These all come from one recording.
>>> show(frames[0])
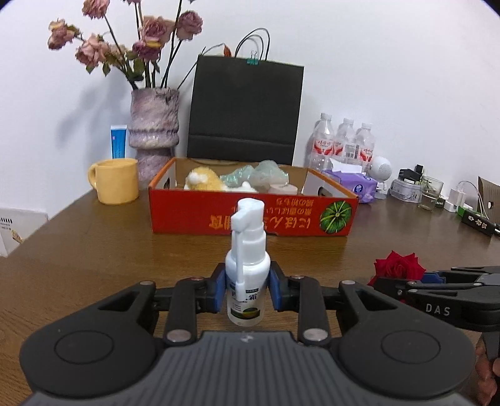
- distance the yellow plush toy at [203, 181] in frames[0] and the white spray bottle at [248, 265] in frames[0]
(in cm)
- 26 centimeters
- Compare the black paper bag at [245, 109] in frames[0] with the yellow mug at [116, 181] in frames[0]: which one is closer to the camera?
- The yellow mug
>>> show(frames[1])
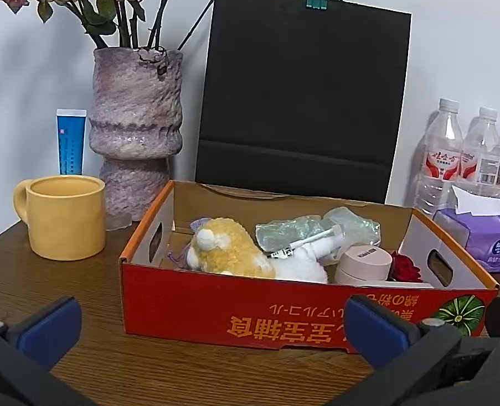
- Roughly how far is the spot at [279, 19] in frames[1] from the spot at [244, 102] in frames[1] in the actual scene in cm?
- 11 centimeters
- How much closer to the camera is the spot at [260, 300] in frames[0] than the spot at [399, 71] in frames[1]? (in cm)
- 34 centimeters
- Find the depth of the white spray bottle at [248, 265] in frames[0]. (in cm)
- 12 centimeters
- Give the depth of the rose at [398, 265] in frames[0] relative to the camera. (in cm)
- 19 centimeters
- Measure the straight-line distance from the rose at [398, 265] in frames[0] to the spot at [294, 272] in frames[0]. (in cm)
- 13 centimeters
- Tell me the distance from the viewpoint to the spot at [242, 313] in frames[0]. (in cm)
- 14 centimeters
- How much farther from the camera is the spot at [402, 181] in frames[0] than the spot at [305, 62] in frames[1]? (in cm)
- 22 centimeters
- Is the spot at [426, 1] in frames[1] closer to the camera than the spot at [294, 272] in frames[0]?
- No
